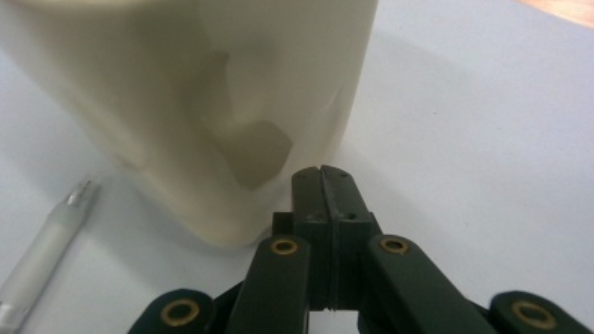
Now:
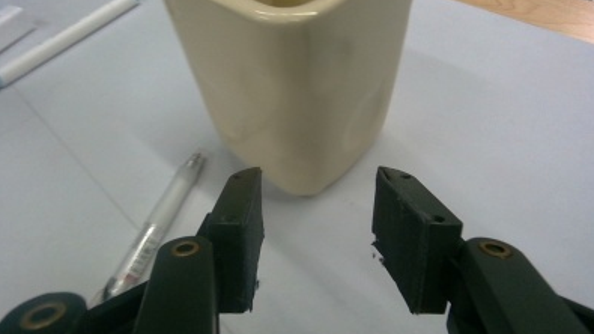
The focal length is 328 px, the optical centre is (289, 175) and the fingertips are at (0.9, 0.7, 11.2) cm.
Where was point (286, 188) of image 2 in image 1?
[205, 238]
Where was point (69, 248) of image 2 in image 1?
out of view
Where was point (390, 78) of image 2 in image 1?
[350, 83]
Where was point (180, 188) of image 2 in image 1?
[54, 240]
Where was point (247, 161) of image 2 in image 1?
[150, 196]
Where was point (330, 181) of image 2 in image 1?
[266, 225]
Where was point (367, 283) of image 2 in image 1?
out of view
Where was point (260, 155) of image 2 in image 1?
[158, 195]
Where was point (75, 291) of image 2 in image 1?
out of view
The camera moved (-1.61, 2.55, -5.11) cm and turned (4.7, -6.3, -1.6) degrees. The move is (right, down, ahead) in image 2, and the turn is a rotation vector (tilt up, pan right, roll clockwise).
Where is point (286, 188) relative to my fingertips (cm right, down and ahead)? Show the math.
In image 1: (205, 238)
Lens distortion: small
With the camera's turn undone = (205, 238) rotated by (-4.7, 6.3, 1.6) degrees = (239, 263)
Parallax in y = 263 - 188 = 75 px
Pixels from centre = 263 - 175 = 88 px
Depth = (focal length × move down - pixels from centre × move ahead) / parallax = (328 × 2.55 - 88 × (-5.11)) / 75 = (836.4 - (-449.68)) / 75 = 1286.08 / 75 = 17.1 cm
Right of the camera = (x - centre x) × depth / focal length = (286 - 289) × 17.1 / 328 = -0.2 cm
Down from the camera = (y - centre y) × depth / focal length = (188 - 175) × 17.1 / 328 = 0.7 cm
From the fingertips = (right, down, depth) - fingertips = (-0.2, 0.7, 17.1) - (0.9, 0.7, 11.2) = (-1.1, 0.0, 5.9) cm
Between the fingers? no
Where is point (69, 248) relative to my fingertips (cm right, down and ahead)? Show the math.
In image 1: out of view, so can't triangulate
Estimated depth ≈ 17.7 cm
Right of the camera = (x - centre x) × depth / focal length = (69 - 289) × 17.7 / 328 = -11.9 cm
Down from the camera = (y - centre y) × depth / focal length = (248 - 175) × 17.7 / 328 = 3.9 cm
From the fingertips = (right, down, depth) - fingertips = (-11.9, 3.9, 17.7) - (0.9, 0.7, 11.2) = (-12.8, 3.2, 6.5) cm
Between the fingers? no
